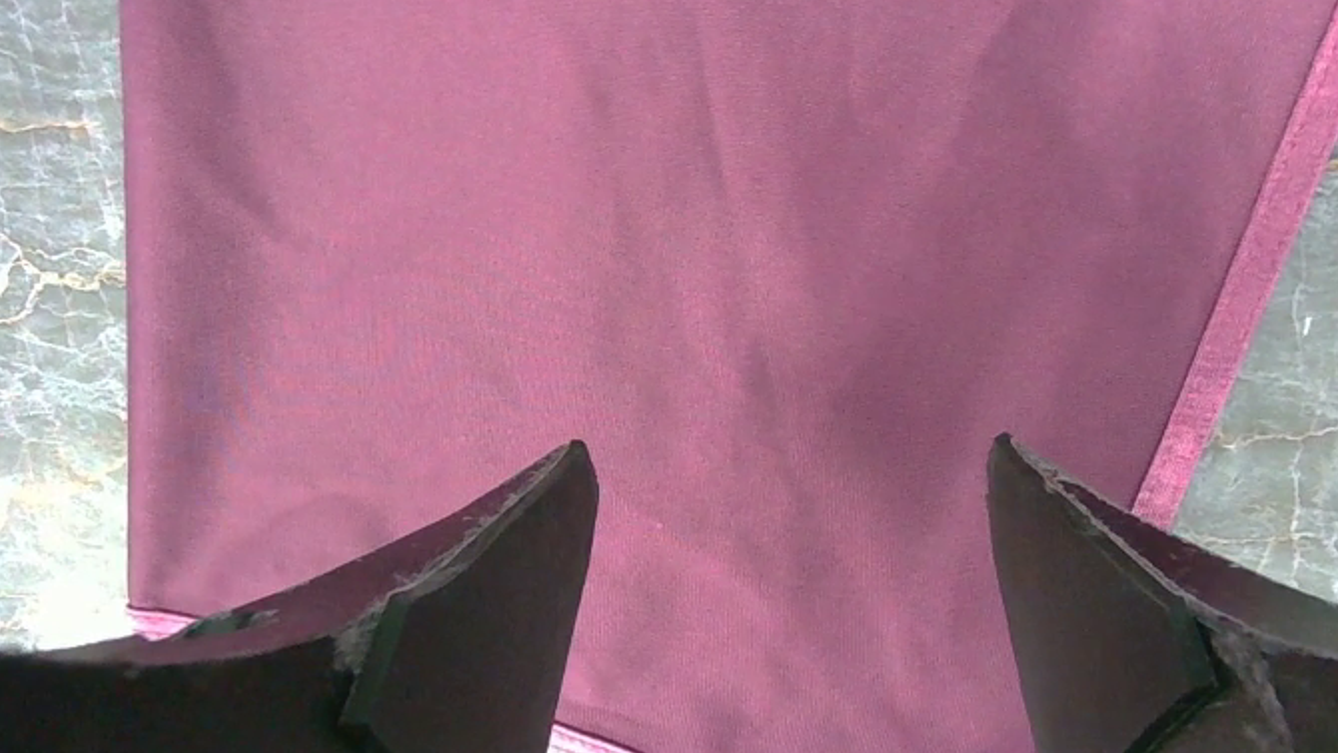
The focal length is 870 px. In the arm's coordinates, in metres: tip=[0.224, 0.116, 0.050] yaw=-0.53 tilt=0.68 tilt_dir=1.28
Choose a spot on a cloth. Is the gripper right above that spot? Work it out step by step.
Cloth: pixel (775, 186)
Where the gripper would land: (827, 396)
Error right in the image ≈ -0.011 m
Error up in the image ≈ 0.046 m
Image right, in the arm's axes = (cos(yaw), sin(yaw)) = (cos(-0.53), sin(-0.53)) = (0.863, -0.506)
Image up, in the arm's axes = (-sin(yaw), cos(yaw)) = (0.506, 0.863)
Move = error right × image right + error up × image up = -0.011 × (0.863, -0.506) + 0.046 × (0.506, 0.863) = (0.014, 0.045) m
New position = tip + move = (0.224, 0.116) + (0.014, 0.045) = (0.238, 0.161) m
Distance to move = √(0.014² + 0.045²) = 0.047 m
Lined up (within 0.02 m)? 0.047 ≥ 0.02, so no
